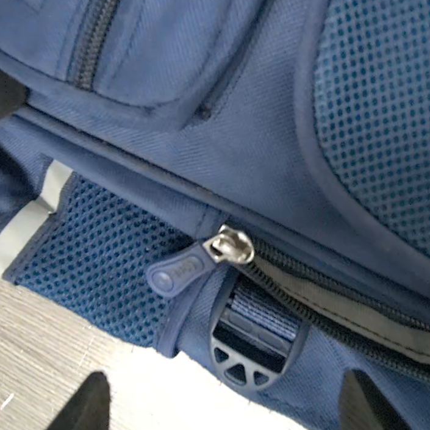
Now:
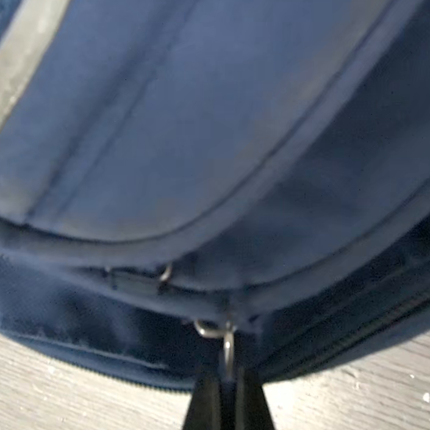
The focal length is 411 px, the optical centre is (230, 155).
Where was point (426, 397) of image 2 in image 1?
out of view
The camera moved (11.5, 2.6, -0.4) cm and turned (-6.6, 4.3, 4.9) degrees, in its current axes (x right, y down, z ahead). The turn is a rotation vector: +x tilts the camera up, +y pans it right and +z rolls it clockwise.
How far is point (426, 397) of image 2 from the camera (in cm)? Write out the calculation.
Same point in image 1: out of view, so can't triangulate
Depth by eye ~ 16.2 cm
